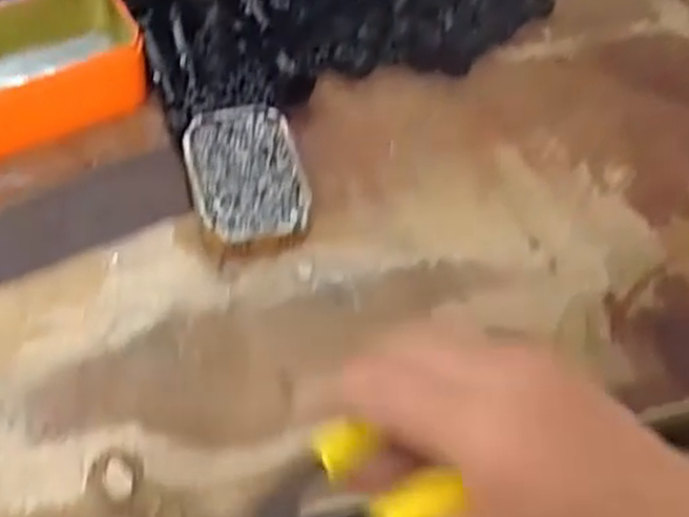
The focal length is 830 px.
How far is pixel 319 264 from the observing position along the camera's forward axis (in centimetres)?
44.5

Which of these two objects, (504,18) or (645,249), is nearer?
(645,249)

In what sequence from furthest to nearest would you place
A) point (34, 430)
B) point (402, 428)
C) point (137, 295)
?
point (137, 295)
point (34, 430)
point (402, 428)

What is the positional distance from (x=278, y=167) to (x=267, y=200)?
21 millimetres

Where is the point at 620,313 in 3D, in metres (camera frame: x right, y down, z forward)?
(0.138, 0.028, 0.450)

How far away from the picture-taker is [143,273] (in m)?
0.430

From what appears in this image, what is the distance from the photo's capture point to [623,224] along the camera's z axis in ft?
1.577

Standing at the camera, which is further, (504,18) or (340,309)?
(504,18)

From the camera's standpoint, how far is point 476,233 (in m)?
0.468

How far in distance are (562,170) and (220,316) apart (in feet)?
0.706

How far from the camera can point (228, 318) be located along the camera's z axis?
421 millimetres

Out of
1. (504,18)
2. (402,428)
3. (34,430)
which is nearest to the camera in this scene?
(402,428)

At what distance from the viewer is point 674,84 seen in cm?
53.1

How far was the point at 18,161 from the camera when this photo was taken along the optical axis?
0.458m

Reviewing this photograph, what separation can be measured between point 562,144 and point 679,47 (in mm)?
110

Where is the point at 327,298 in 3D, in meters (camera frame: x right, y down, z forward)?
(-0.010, 0.021, 0.434)

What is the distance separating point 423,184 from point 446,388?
21.8cm

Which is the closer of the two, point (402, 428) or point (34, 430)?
point (402, 428)

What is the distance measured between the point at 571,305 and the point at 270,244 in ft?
0.517

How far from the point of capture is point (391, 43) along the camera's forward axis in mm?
520

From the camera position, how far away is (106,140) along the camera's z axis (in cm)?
47.2

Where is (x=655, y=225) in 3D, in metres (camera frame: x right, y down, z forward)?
(0.165, -0.018, 0.480)

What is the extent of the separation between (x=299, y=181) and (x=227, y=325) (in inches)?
3.55
